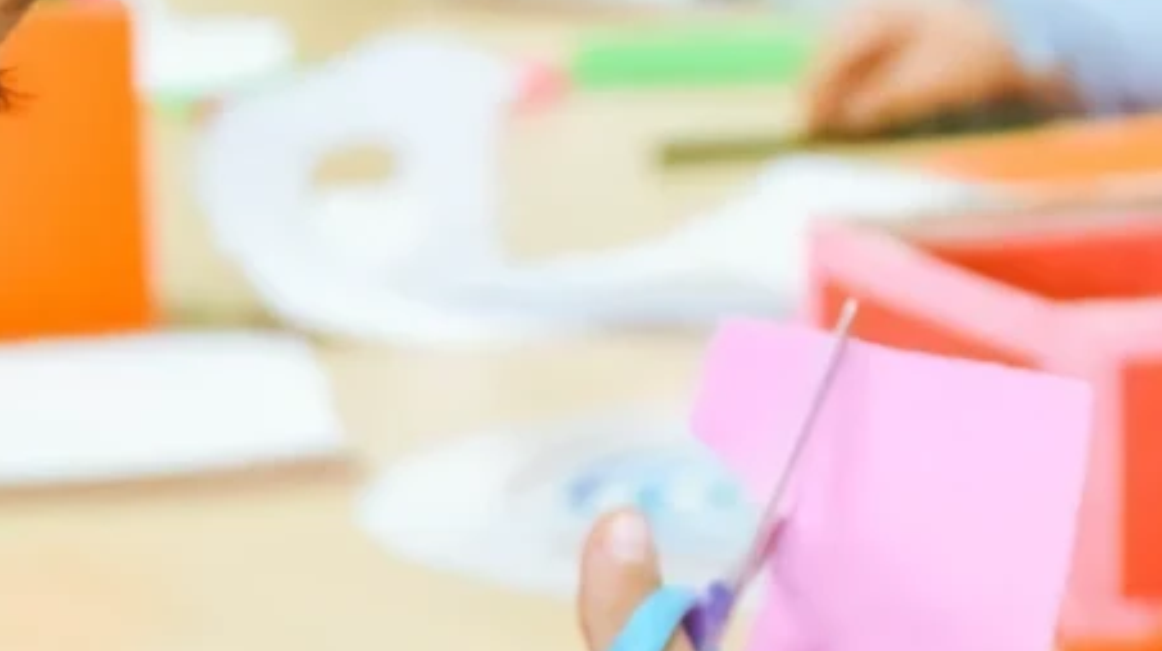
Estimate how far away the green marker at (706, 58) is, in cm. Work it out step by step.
Edge pixels: (568, 60), (814, 52)
Real size parallel to the image plane ~ 16.1 cm
Size in pixels = sqrt((814 - 568)**2 + (60 - 52)**2) = 246 px
Focal length ~ 3030 px
Distance = focal length * real size / size in pixels = 3030 * 16.1 / 246 = 198.3 cm
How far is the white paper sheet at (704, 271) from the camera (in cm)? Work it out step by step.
Edge pixels: (194, 190), (947, 190)
Real size parallel to the image plane ~ 35.0 cm
Size in pixels = 947 - 194 = 753 px
Distance = focal length * real size / size in pixels = 3030 * 35.0 / 753 = 140.8 cm
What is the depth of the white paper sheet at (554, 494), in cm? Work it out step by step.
Edge pixels: (361, 527), (751, 491)
Real size parallel to the image plane ~ 13.7 cm
Size in pixels = sqrt((751 - 361)**2 + (527 - 491)**2) = 392 px
Distance = focal length * real size / size in pixels = 3030 * 13.7 / 392 = 105.9 cm
